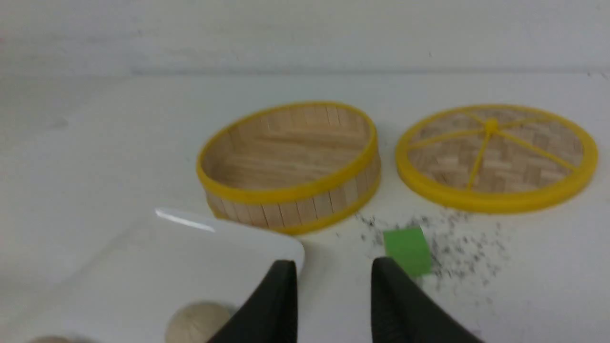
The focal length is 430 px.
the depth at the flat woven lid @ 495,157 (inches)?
Approx. 19in.
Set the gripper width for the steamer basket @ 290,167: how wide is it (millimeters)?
Approx. 199mm.
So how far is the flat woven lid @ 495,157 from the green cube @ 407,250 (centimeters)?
Approx. 17cm.
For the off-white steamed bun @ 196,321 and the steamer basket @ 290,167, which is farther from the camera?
The steamer basket.
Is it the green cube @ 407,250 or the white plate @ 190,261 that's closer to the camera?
The green cube.
